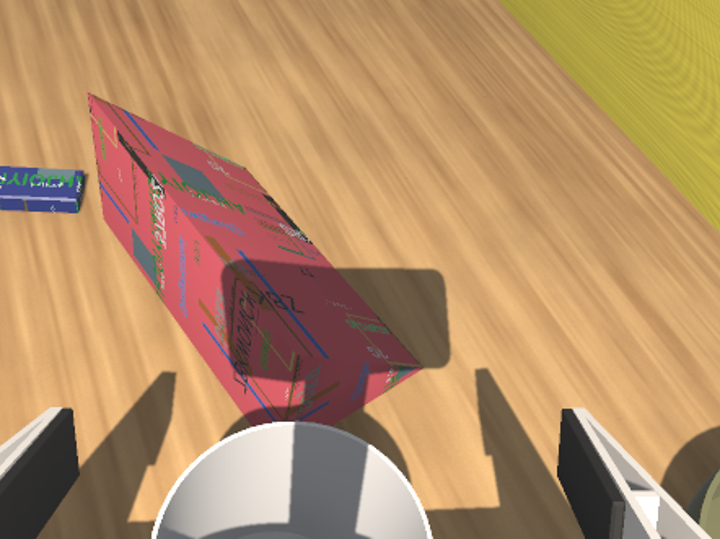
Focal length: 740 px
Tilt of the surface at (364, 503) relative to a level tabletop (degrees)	89°
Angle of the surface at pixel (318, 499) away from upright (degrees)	1°
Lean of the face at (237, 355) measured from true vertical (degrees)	0°
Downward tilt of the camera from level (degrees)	49°
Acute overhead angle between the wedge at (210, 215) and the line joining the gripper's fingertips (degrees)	51°
